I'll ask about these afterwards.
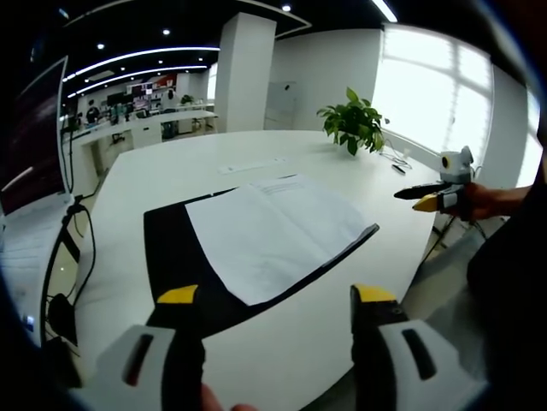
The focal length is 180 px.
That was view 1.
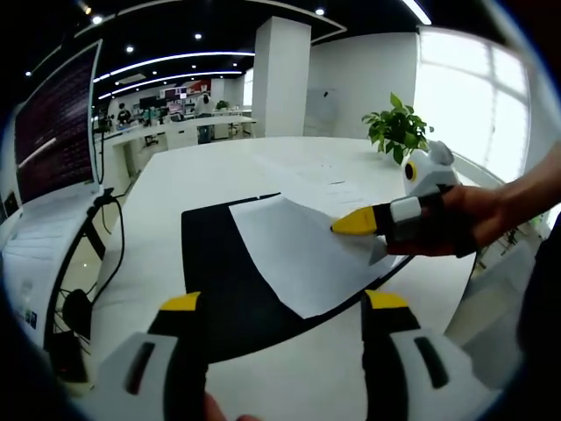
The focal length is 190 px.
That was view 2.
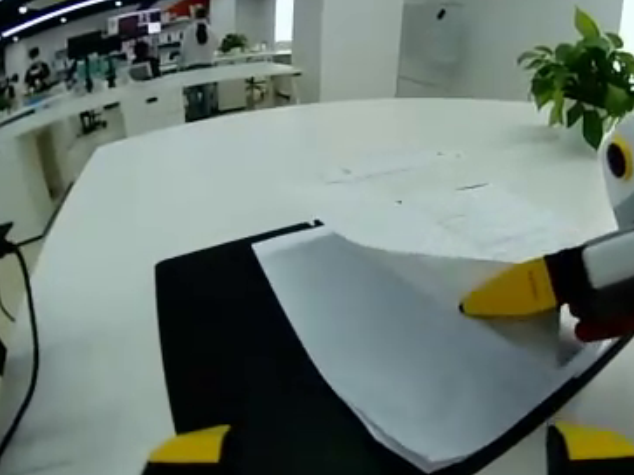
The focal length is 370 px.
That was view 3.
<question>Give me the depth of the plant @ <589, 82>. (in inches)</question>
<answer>26.2</answer>
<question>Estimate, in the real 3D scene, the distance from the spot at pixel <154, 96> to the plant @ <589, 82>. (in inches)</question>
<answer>85.7</answer>
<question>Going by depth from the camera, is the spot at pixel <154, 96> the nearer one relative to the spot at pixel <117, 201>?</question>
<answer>nope</answer>
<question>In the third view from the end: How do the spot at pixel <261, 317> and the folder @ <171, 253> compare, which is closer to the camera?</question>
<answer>spot at pixel <261, 317></answer>
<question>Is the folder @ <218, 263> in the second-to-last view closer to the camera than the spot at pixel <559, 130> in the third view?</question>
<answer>yep</answer>
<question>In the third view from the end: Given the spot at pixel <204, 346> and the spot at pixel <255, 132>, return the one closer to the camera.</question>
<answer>spot at pixel <204, 346></answer>
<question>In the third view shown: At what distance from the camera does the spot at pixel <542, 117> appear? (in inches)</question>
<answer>43.9</answer>
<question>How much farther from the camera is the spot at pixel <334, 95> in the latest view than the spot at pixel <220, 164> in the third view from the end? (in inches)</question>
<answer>87.4</answer>
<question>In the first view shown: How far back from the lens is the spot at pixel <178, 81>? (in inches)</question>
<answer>200.3</answer>
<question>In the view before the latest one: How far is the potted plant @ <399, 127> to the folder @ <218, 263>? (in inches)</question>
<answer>38.6</answer>
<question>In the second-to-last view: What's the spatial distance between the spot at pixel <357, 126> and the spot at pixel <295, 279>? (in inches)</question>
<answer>120.1</answer>
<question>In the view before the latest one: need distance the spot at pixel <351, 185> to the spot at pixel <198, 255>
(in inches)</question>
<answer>17.7</answer>
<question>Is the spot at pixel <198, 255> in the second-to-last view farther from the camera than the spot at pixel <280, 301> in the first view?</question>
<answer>yep</answer>
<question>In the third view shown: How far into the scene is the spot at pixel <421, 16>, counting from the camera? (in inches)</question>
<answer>120.3</answer>
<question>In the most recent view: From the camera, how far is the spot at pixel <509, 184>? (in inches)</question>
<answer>21.0</answer>
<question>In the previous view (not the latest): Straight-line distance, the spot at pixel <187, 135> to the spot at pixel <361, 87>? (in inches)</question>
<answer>105.1</answer>
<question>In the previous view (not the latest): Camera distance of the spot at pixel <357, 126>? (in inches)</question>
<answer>103.8</answer>
